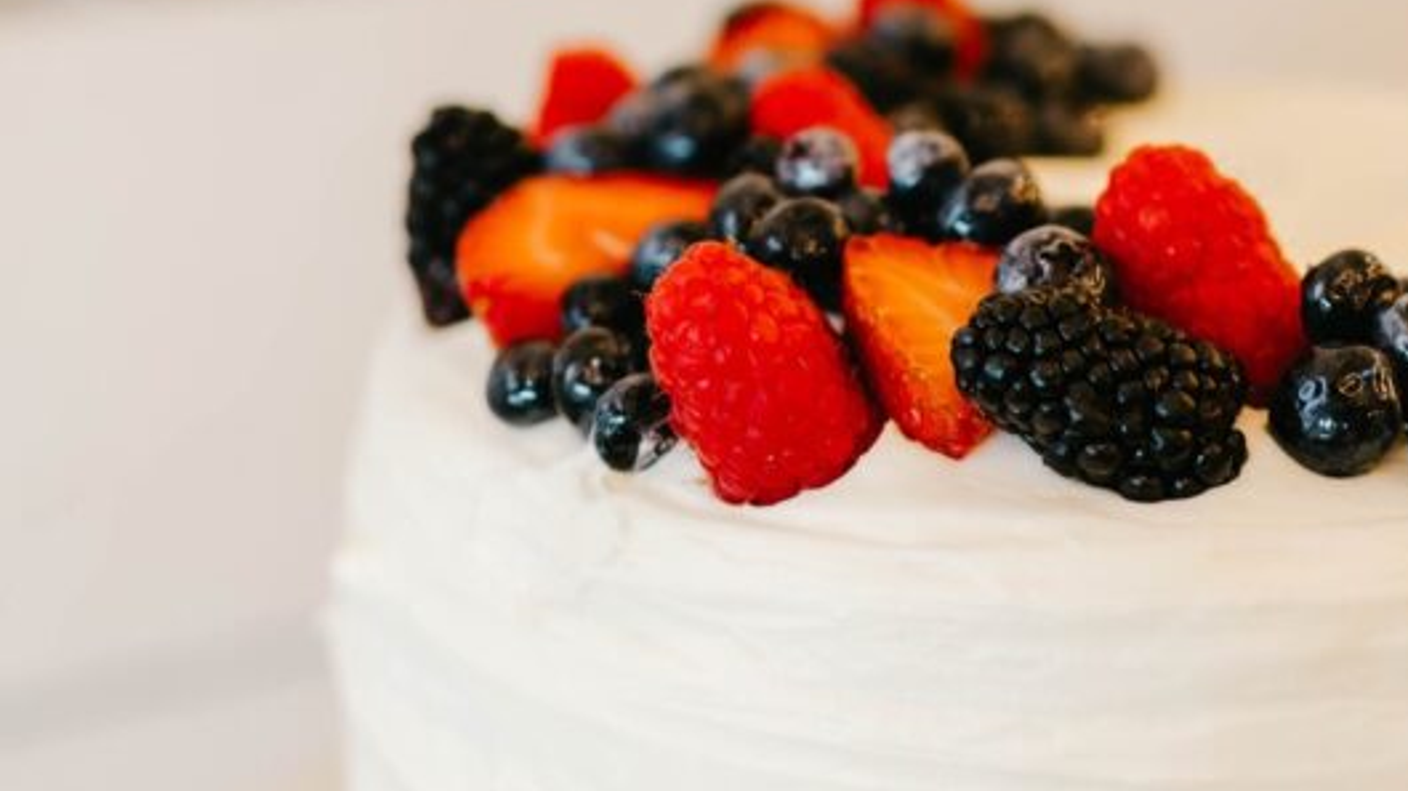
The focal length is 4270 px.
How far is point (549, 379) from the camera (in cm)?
52.5
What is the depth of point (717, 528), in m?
0.493
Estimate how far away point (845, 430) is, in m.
0.499
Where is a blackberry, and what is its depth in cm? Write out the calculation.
Location: (1105, 392)
Edges: (959, 331), (1241, 451)
Size in pixels = sqrt((1241 - 959)**2 + (451 - 331)**2) = 306 px
True size ~ 3.5 cm
Distance = focal length * true size / size in pixels = 4270 * 3.5 / 306 = 48.8 cm
